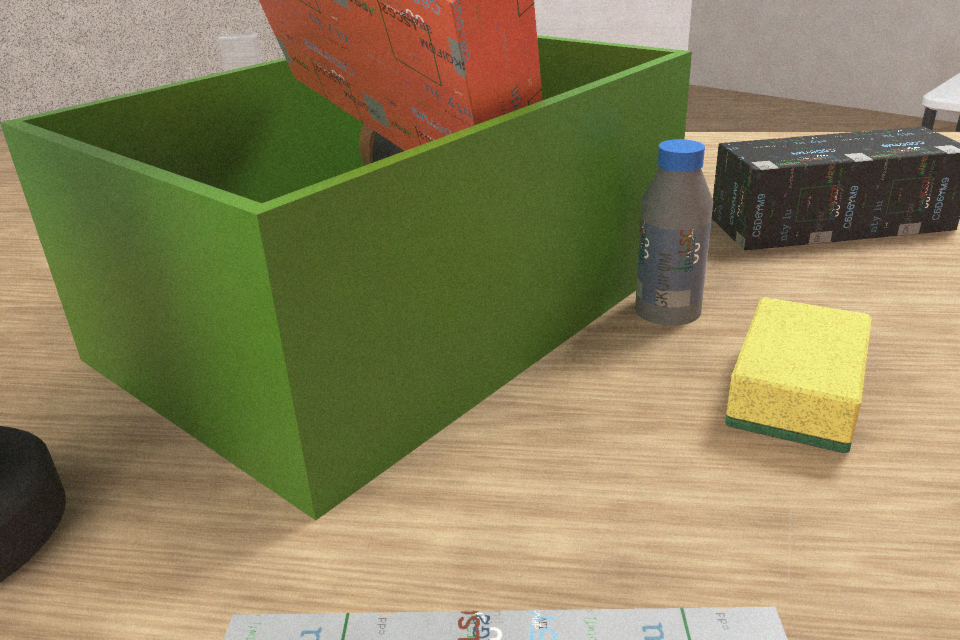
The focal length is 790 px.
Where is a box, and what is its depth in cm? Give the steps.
Location: (837, 187)
Opposite edges: (832, 134), (840, 240)
Size in pixels = sqrt((840 - 832)^2 + (240 - 134)^2) = 106 px
Actual size: about 9.6 cm
Depth = focal length * actual size / size in pixels = 790 * 9.6 / 106 = 71.5 cm
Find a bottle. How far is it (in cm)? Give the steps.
Location: (674, 236)
Opposite edges: (665, 324), (683, 139)
Size in pixels = sqrt((683 - 665)^2 + (324 - 139)^2) = 186 px
Actual size: about 13.0 cm
Depth = focal length * actual size / size in pixels = 790 * 13.0 / 186 = 55.2 cm
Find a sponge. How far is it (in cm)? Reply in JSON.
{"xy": [801, 374], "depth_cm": 44.7}
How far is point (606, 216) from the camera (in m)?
0.55
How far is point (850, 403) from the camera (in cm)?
42.5
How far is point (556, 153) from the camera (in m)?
0.48
